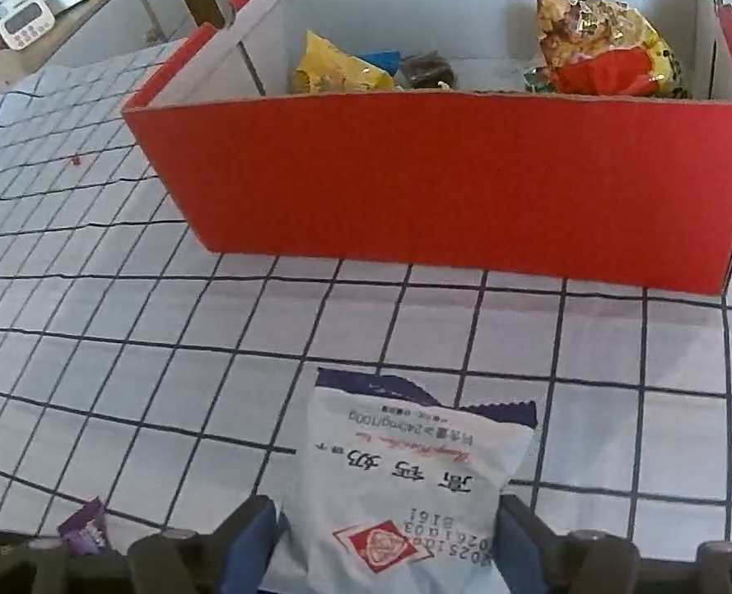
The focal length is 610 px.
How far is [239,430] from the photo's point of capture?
27.2cm

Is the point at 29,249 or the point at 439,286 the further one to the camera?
the point at 29,249

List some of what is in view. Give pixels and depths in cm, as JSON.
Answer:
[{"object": "yellow packet", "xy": [336, 72], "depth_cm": 31.7}, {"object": "red-and-yellow bag", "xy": [605, 44], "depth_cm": 26.7}, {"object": "white-and-blue snack packet", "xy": [398, 511], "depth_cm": 13.3}, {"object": "red cardboard box", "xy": [465, 190], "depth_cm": 24.9}]

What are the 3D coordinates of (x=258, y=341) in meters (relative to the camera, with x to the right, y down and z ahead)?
(-0.054, 0.022, 0.304)

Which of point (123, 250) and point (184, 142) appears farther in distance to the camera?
point (123, 250)

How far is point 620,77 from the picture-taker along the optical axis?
0.261m

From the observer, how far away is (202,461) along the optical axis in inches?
10.48

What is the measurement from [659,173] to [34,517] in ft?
1.076

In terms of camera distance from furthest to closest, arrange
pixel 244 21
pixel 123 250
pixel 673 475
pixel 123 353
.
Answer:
pixel 123 250 → pixel 244 21 → pixel 123 353 → pixel 673 475

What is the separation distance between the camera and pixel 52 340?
13.85 inches

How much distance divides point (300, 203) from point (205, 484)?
0.139m

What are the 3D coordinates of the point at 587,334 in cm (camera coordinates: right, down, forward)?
(9.7, 1.5, 25.7)

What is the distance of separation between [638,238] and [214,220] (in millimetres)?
216

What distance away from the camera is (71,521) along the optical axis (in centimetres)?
26.2

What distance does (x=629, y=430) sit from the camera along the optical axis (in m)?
0.223

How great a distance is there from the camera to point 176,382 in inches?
11.82

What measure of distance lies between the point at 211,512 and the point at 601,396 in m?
0.173

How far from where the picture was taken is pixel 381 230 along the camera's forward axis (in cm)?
29.2
